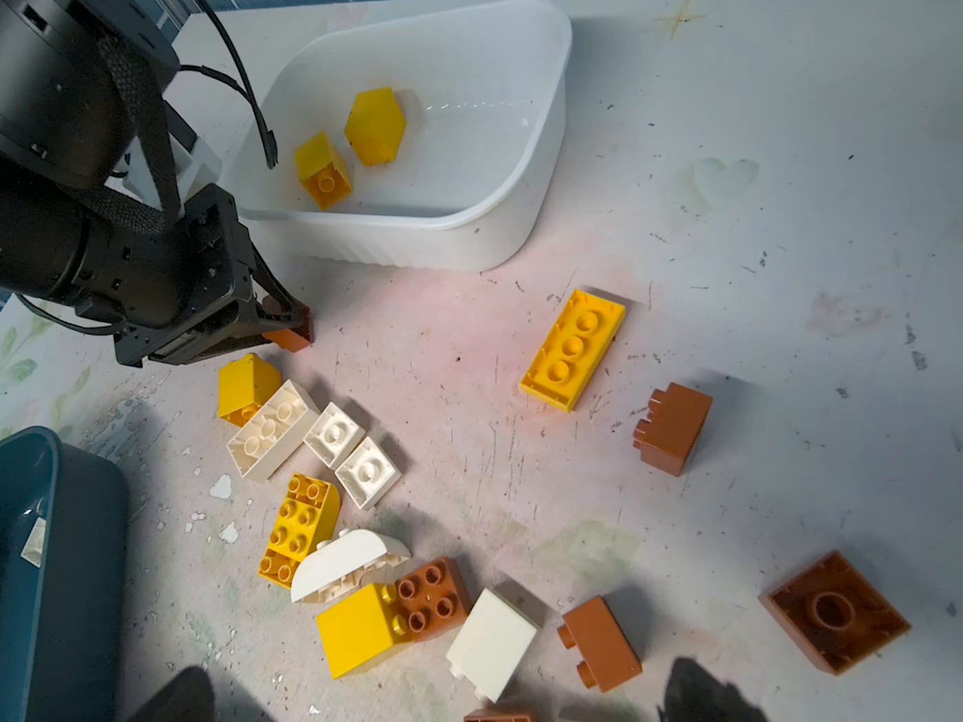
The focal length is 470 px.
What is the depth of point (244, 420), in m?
0.346
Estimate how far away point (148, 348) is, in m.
0.266
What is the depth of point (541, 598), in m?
0.245
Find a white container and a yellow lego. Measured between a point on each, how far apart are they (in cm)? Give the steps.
White container: at (448, 177), depth: about 35.7 cm
Yellow lego: at (585, 329), depth: about 27.2 cm
Difference in the image plane: about 14.7 cm
Depth difference = 35.7 - 27.2 = 8.5 cm
Total distance = sqrt(difference in the image plane^2 + depth difference^2) = sqrt(14.7^2 + 8.5^2) = 17.0 cm
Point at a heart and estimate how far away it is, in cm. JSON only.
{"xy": [723, 180], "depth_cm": 27.7}
